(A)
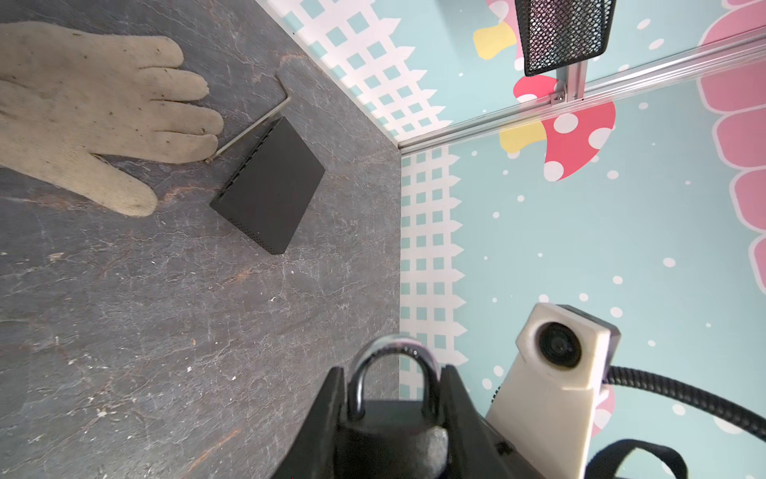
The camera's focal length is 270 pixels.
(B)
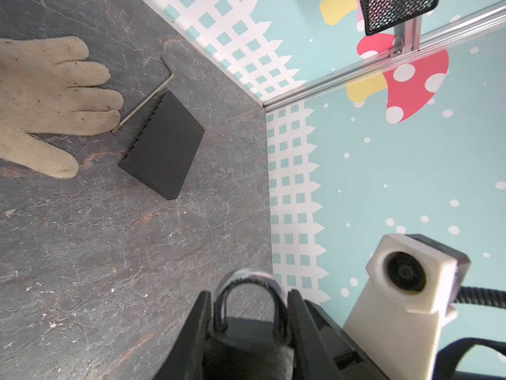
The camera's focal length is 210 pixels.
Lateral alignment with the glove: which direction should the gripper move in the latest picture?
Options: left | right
left

